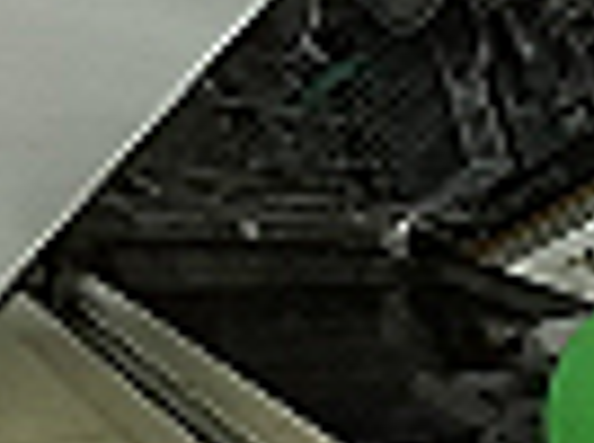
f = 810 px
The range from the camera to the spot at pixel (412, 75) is 108.1 cm.
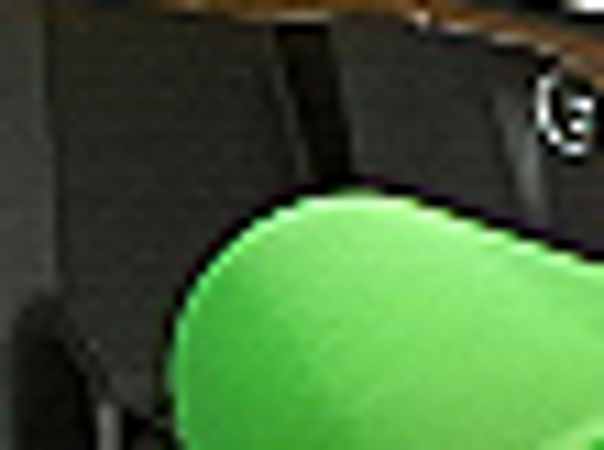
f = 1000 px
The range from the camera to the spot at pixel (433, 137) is 65.3 cm.
